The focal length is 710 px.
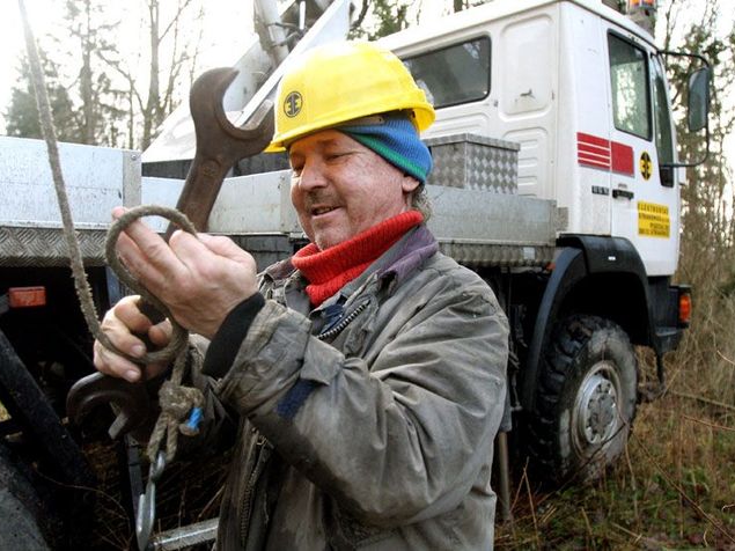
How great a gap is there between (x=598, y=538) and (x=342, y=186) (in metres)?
2.94

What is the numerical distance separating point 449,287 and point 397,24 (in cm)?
910

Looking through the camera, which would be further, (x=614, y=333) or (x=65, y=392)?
(x=614, y=333)

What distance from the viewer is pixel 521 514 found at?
4.00 m

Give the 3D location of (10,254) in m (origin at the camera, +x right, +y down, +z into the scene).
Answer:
(-1.03, -0.06, 2.03)

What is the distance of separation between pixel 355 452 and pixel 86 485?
5.42ft

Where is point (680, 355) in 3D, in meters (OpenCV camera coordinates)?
(3.10, 0.80, 7.06)

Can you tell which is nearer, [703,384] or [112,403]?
[112,403]

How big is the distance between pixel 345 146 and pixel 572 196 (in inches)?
111

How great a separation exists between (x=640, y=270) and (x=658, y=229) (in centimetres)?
50

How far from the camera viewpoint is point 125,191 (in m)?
2.33

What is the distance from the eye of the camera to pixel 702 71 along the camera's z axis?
4546 millimetres

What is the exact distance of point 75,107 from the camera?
14977 mm

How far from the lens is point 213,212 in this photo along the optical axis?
121 inches

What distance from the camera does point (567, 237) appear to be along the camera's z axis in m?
4.08

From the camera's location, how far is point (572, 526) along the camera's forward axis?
3.88 metres

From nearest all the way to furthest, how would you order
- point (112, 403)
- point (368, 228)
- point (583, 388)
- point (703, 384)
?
point (112, 403), point (368, 228), point (583, 388), point (703, 384)

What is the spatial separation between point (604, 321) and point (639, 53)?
1768mm

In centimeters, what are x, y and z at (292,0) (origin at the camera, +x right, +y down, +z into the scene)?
(-51, -186, 478)

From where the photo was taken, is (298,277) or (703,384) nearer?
(298,277)

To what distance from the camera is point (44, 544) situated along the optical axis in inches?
83.4

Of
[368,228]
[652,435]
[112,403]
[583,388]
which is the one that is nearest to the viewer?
[112,403]

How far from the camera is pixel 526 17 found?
4142mm
